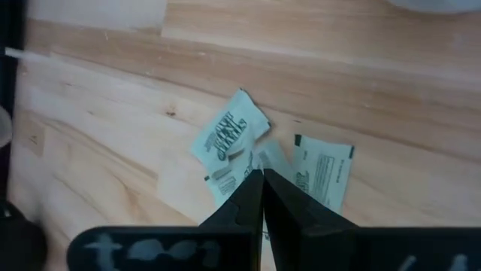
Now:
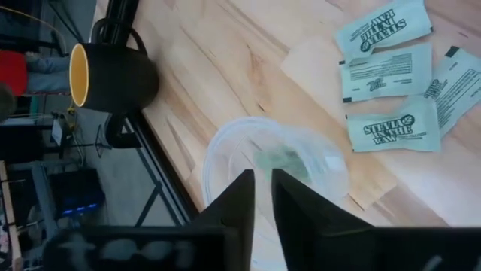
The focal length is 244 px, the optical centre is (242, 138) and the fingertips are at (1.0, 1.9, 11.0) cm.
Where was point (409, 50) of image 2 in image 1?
[260, 149]
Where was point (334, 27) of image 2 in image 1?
[187, 141]
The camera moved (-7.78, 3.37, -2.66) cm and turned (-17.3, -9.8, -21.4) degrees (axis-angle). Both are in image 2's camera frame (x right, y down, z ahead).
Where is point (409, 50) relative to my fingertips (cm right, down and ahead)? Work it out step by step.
Same point in image 1: (260, 149)
Lens distortion: small
With the camera's turn undone = (260, 149) rotated by (17.3, 9.8, 21.4) degrees = (312, 89)
Shift in x = 312 - 409 = -97 px
Pixels from centre = 312 - 242 = 70 px
Depth = (focal length * move right - pixels from centre * move ahead) / shift = (244 * (-7.78) - 70 * (-2.66)) / (-97) = (-1898.32 - (-186.2)) / (-97) = -1712.12 / (-97) = 17.7 cm
Right of the camera: about 12.3 cm
Down from the camera: about -6.4 cm
From the fingertips = (right, down, depth) - fingertips = (12.3, -6.4, 17.7) - (1.0, 1.9, 11.0) = (11.3, -8.3, 6.7) cm
Between the fingers? no
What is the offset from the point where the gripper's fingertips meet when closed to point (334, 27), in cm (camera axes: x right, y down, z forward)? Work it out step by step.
Same point in image 1: (187, 141)
Lens distortion: small
With the camera's turn undone = (187, 141) rotated by (17.3, 9.8, 21.4) degrees = (244, 54)
Shift in x = 244 - 334 = -90 px
Pixels from centre = 244 - 242 = 2 px
Depth = (focal length * move right - pixels from centre * move ahead) / shift = (244 * (-7.78) - 2 * (-2.66)) / (-90) = (-1898.32 - (-5.32)) / (-90) = -1893 / (-90) = 21.0 cm
Right of the camera = (x - centre x) * depth / focal length = (334 - 242) * 21.0 / 244 = 7.9 cm
Down from the camera = (y - centre y) * depth / focal length = (27 - 138) * 21.0 / 244 = -9.6 cm
From the fingertips = (right, down, depth) - fingertips = (7.9, -9.6, 21.0) - (1.0, 1.9, 11.0) = (6.9, -11.5, 10.0) cm
Between the fingers? no
